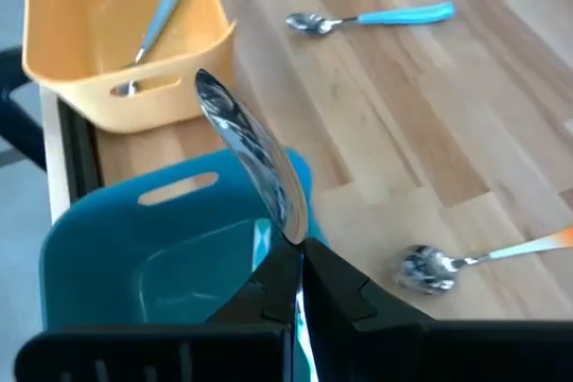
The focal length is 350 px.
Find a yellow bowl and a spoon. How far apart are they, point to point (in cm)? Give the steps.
Yellow bowl: pixel (107, 86), depth ≈ 23.2 cm
Spoon: pixel (248, 154), depth ≈ 10.4 cm
Offset across the image ≈ 12.0 cm
Depth offset = 23.2 - 10.4 = 12.8 cm
Total distance = sqrt(offset across the image^2 + depth offset^2) = sqrt(12.0^2 + 12.8^2) = 17.5 cm
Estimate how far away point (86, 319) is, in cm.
16.8
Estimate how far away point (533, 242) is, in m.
0.227
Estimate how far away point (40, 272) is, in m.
0.153
